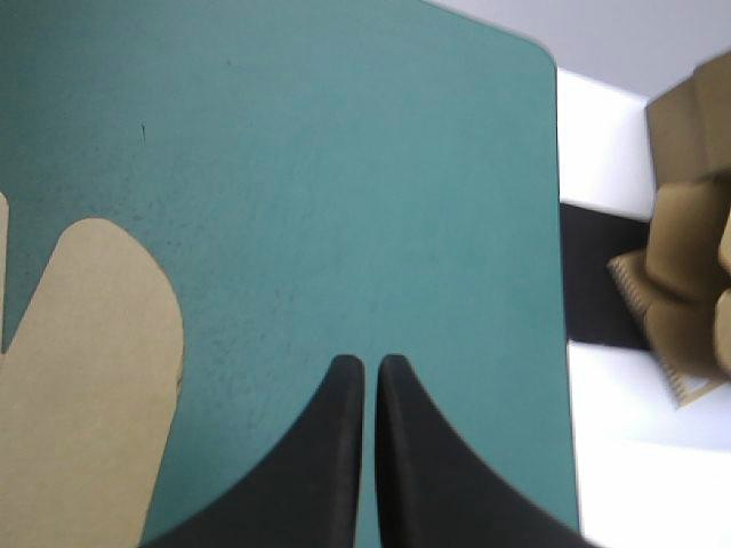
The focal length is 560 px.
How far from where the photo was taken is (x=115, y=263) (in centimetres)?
36.8

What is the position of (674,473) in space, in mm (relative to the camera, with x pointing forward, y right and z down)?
(477, 260, 189)

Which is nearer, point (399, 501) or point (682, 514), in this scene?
point (399, 501)

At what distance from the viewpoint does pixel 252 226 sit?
40.7 centimetres

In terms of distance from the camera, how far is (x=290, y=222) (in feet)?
1.372

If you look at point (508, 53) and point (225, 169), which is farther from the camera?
point (508, 53)

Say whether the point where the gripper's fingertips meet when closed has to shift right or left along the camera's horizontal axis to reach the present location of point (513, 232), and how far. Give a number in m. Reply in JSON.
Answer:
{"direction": "right", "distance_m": 0.126}

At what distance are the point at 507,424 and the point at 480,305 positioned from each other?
9.1 centimetres

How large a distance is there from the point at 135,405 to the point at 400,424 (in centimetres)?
30.2

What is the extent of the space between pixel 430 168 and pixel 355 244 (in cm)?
10.1

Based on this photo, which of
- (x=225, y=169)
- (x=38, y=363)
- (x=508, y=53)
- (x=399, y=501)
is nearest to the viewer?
(x=399, y=501)

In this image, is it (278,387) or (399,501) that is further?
(278,387)

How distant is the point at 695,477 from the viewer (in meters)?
0.482

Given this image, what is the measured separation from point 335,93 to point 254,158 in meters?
0.095

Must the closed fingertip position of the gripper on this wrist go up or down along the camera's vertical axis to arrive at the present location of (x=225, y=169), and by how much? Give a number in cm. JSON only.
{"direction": "up", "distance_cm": 8.9}

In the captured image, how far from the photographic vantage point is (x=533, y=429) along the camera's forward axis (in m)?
0.428

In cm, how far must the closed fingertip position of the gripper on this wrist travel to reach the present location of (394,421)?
3.2

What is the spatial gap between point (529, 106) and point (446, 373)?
10.79 inches

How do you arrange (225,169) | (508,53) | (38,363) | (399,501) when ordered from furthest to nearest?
(508,53) > (225,169) > (38,363) > (399,501)

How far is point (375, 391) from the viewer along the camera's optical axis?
0.356 feet

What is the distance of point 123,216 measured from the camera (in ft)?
1.242

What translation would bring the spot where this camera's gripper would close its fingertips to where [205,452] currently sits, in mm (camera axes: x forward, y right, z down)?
(228, -99, 94)

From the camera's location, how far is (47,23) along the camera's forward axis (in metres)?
0.402

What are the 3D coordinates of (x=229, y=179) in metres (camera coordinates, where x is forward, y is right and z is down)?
(0.412, -0.099, -0.049)

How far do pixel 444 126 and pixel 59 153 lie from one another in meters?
0.301

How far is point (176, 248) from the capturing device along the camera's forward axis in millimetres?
384

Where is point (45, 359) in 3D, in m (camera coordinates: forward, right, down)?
(0.337, -0.189, 0.066)
